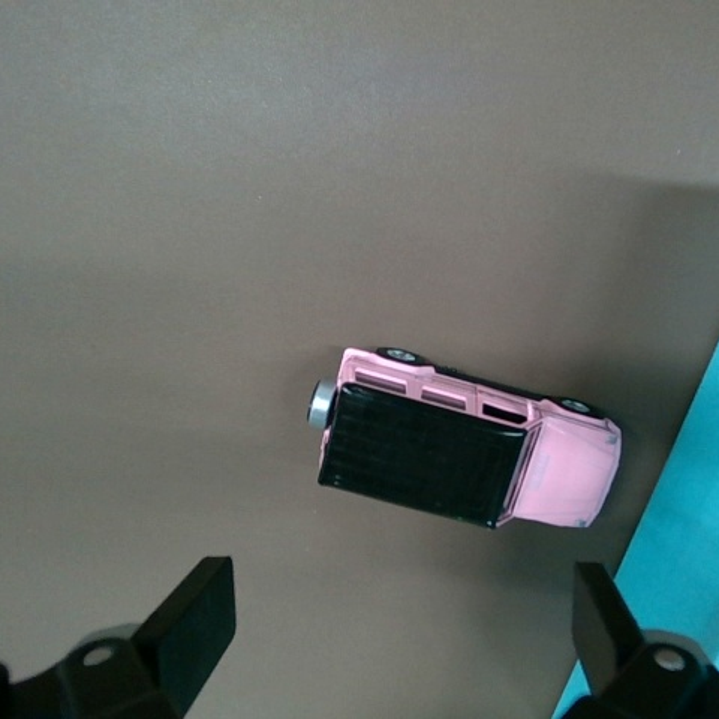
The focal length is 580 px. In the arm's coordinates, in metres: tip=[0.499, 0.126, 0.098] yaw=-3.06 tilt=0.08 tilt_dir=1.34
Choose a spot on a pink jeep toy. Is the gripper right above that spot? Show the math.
Pink jeep toy: at (421, 435)
Spot straight below the gripper: (420, 487)
Error right in the picture: about 0.001 m
Error up in the picture: about 0.021 m
Picture right, in the arm's axes = (cos(yaw), sin(yaw)) = (cos(-3.06), sin(-3.06)) = (-0.997, -0.082)
Picture up, in the arm's axes = (-sin(yaw), cos(yaw)) = (0.082, -0.997)
Move = error right * picture right + error up * picture up = 0.001 * (-0.997, -0.082) + 0.021 * (0.082, -0.997) = (0.001, -0.021) m
New position = tip + move = (0.499, 0.126) + (0.001, -0.021) = (0.500, 0.105) m
Length of the move = sqrt(0.001^2 + (-0.021)^2) = 0.021 m
Lined up (within 0.02 m)? 0.021 >= 0.02, so no
